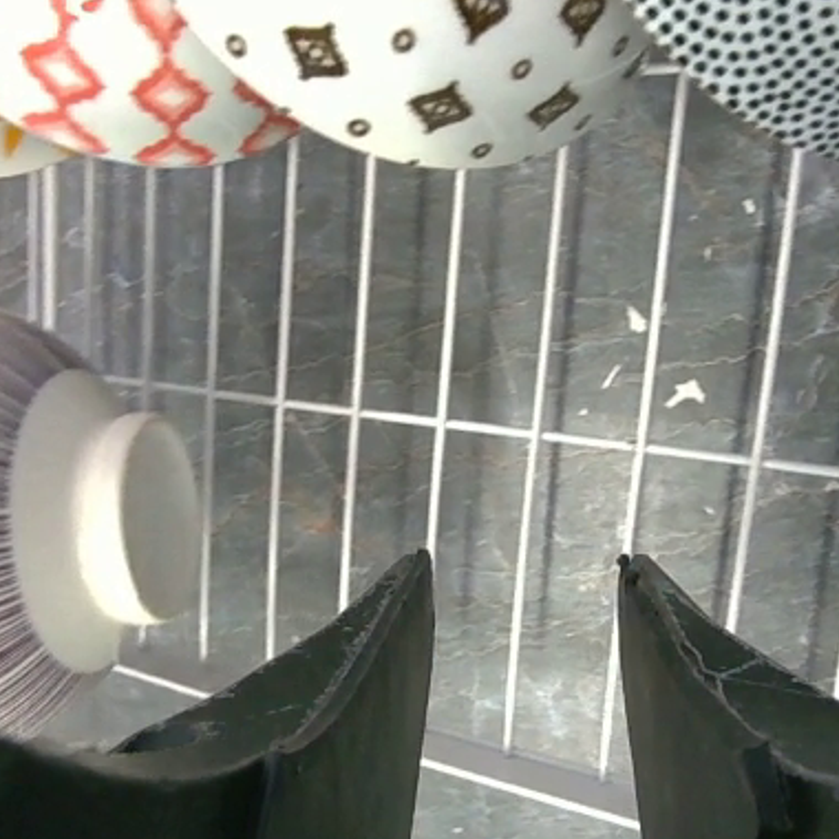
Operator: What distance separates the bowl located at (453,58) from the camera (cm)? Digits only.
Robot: 14.2
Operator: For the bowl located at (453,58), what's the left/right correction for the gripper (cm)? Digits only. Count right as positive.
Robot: -1.1
